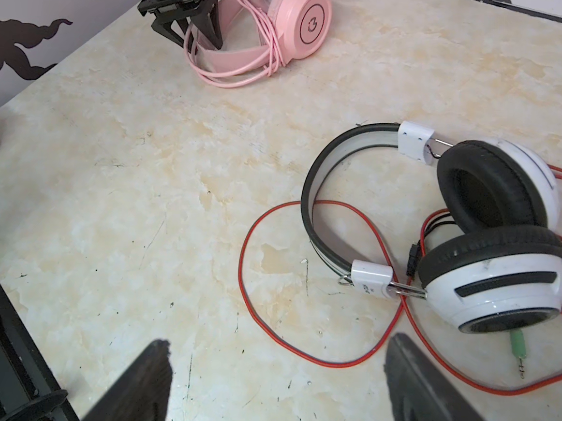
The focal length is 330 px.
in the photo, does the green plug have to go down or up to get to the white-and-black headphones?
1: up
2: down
1
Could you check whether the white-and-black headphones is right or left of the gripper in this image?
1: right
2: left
1
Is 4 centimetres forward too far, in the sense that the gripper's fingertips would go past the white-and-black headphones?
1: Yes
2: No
2
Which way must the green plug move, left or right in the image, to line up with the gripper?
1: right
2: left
2
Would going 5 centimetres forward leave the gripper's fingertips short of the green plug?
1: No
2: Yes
2
